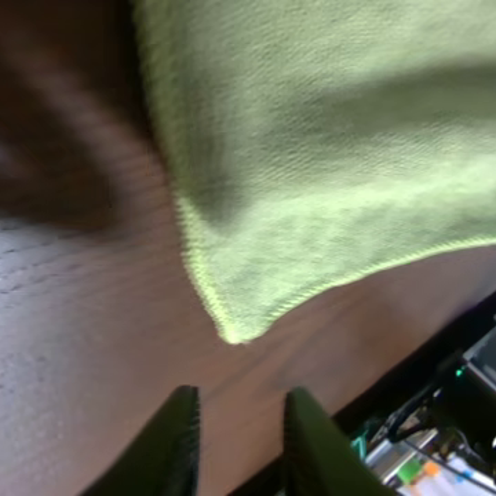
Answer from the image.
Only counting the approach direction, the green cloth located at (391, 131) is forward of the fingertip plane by 0.047 m.
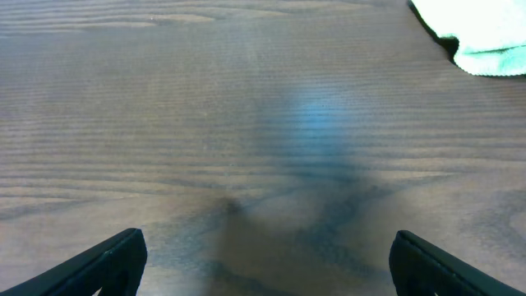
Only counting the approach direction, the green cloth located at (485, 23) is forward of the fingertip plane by 0.194 m.
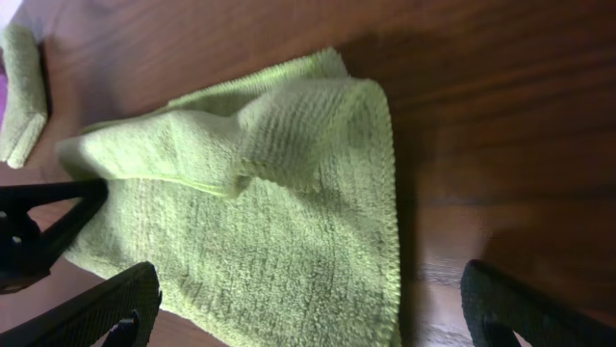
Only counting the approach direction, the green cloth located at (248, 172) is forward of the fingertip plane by 0.025 m.
